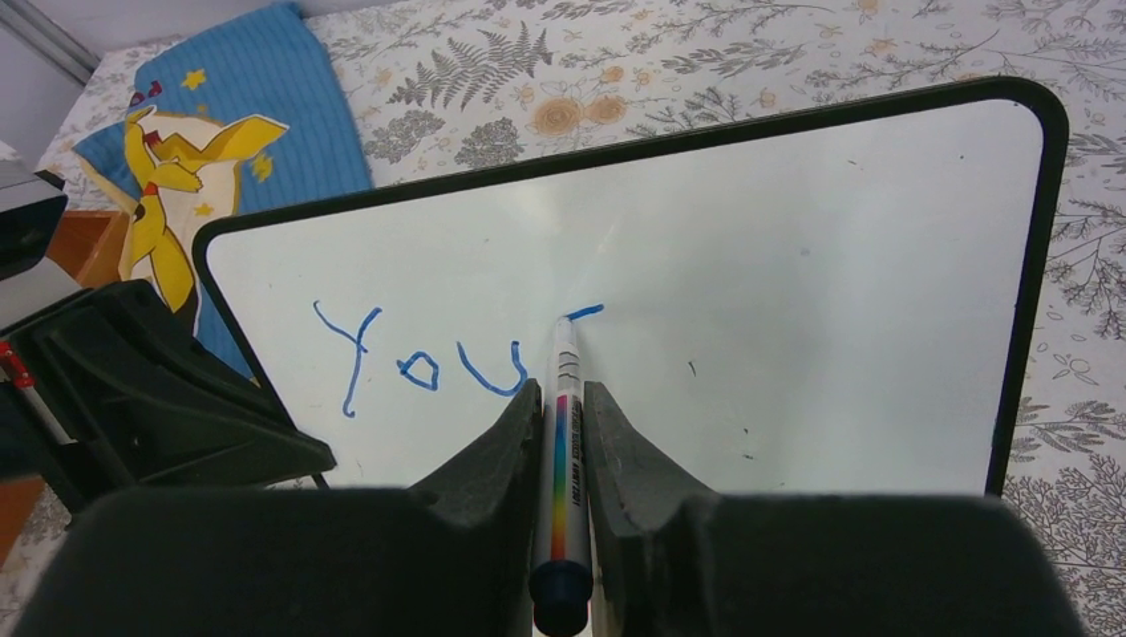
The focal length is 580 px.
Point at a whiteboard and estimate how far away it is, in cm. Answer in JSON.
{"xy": [800, 259], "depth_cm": 18.7}
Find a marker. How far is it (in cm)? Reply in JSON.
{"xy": [561, 583], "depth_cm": 8.2}
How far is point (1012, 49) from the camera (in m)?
0.385
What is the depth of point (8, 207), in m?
0.214
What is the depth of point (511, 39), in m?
0.517
